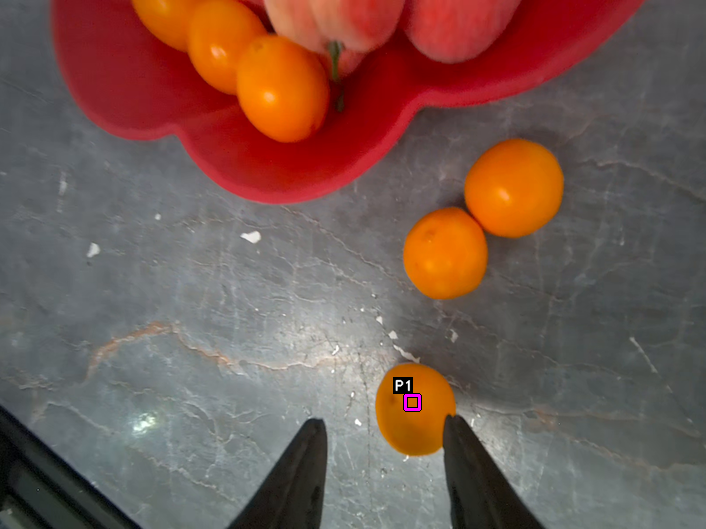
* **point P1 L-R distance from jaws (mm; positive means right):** +12
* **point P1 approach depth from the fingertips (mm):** 14
